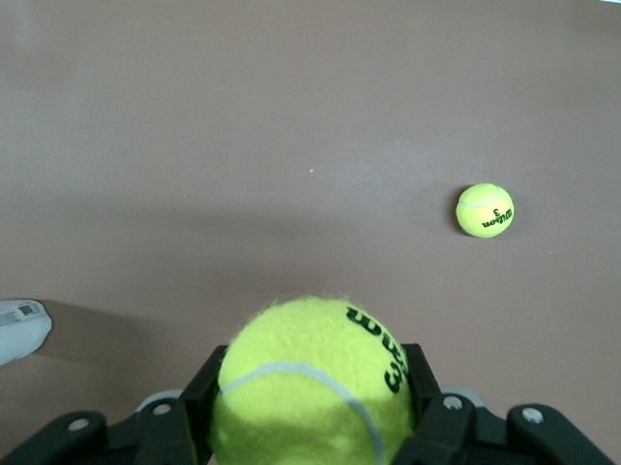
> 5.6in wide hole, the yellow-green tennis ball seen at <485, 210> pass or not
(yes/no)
Yes.
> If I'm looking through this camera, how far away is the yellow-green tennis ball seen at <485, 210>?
Approximately 498mm.
